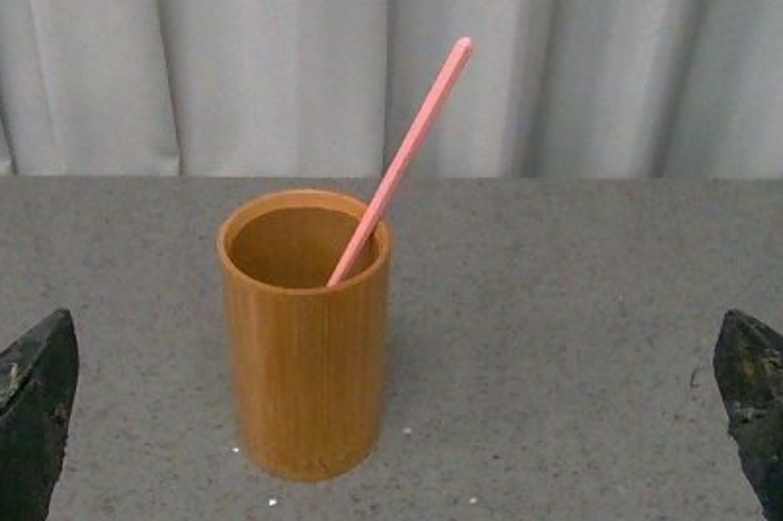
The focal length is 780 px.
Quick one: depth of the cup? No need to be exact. 349 mm.
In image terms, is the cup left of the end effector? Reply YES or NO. YES.
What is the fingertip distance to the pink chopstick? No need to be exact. 271 mm.
